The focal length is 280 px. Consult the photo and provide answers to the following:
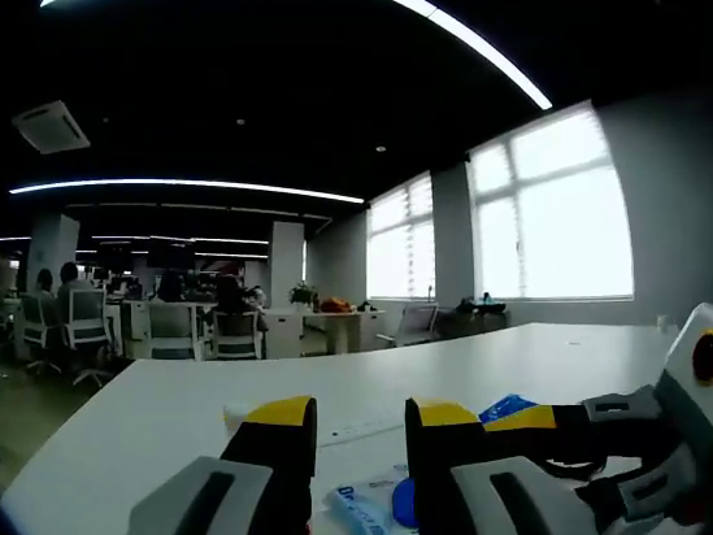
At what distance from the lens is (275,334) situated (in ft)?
9.812

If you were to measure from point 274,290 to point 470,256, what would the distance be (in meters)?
3.379

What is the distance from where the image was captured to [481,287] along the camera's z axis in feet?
9.293

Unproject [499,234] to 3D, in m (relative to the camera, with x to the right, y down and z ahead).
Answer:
(1.531, -0.361, 2.667)

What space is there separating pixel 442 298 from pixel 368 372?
2673mm

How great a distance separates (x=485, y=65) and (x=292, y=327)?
3.495m

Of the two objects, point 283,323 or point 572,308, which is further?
point 283,323

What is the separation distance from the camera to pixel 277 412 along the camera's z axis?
3.54 inches

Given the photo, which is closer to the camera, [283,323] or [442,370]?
[442,370]

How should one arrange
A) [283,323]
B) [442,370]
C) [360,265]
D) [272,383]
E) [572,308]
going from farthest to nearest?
[360,265] > [283,323] > [572,308] > [442,370] > [272,383]

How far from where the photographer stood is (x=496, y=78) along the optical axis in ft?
6.642

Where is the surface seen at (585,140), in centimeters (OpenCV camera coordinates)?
(208.4, -118.5, 166.7)

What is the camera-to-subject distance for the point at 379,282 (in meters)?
4.656

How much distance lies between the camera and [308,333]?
11.892 ft

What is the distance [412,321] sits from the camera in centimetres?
269.3

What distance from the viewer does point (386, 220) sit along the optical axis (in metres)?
4.623

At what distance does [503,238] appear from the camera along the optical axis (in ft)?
8.600

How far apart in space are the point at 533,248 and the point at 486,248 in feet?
1.968

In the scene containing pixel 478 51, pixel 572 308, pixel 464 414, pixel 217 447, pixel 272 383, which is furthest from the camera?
pixel 572 308

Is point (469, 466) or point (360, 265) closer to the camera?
point (469, 466)

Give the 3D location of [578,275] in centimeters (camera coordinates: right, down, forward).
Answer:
(192.6, 6.8, 182.2)

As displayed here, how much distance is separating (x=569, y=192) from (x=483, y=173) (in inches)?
45.17

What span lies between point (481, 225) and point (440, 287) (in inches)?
36.43
